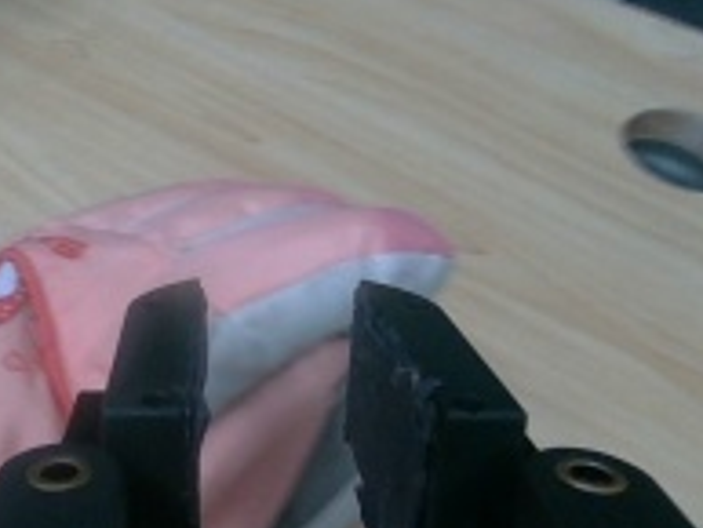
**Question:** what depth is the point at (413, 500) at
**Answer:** 8.1 cm

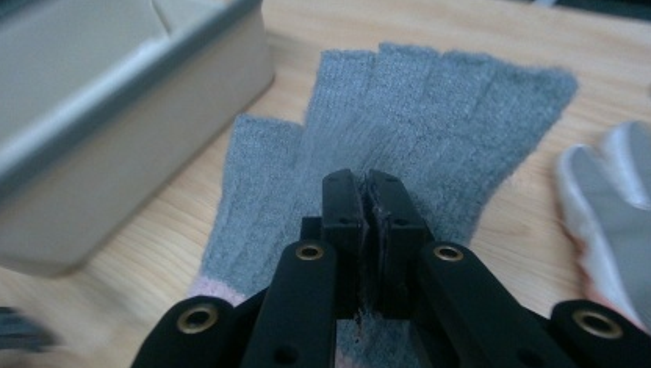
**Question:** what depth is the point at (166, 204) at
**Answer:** 25.2 cm

